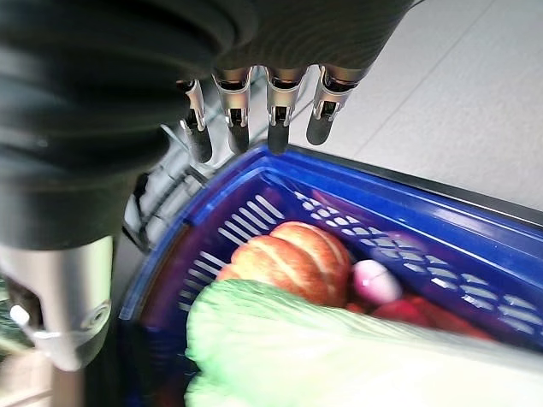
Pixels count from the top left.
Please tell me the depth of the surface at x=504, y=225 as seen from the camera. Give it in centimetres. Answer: 18.1 centimetres from the camera.
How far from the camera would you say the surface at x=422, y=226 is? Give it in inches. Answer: 8.7 inches, roughly.
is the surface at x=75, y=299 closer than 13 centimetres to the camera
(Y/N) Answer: Y
